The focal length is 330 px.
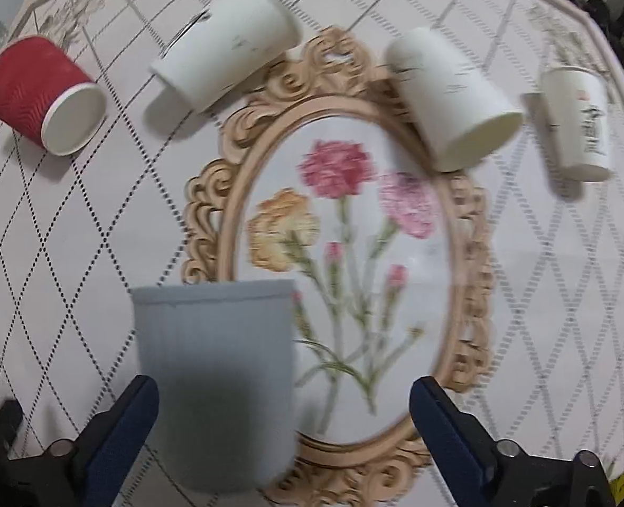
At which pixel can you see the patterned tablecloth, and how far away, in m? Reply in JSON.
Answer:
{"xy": [550, 299], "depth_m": 0.217}

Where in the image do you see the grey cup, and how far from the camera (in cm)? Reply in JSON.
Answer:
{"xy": [217, 383], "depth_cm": 12.2}

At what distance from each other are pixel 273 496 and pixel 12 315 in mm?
274

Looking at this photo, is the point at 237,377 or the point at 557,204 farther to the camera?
the point at 557,204

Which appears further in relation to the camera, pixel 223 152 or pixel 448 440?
pixel 223 152

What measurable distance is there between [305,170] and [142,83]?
0.536 feet

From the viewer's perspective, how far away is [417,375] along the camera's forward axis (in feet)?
0.67

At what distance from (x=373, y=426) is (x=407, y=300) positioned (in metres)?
0.09

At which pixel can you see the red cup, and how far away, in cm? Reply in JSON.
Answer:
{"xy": [39, 93], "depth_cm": 15.2}

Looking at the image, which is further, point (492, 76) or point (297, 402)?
point (492, 76)

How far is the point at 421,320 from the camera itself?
0.21 meters

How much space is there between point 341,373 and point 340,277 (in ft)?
0.21

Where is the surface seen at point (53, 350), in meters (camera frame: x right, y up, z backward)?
(-0.209, -0.074, -0.193)

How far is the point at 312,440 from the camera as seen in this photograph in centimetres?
19.6

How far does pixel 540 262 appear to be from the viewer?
22.0cm

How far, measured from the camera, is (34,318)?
195mm

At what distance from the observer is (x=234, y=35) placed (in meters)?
0.17

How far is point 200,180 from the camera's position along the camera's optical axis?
214mm

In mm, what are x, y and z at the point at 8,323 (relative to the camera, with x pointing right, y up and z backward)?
(-272, -55, -193)

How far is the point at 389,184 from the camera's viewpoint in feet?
0.72
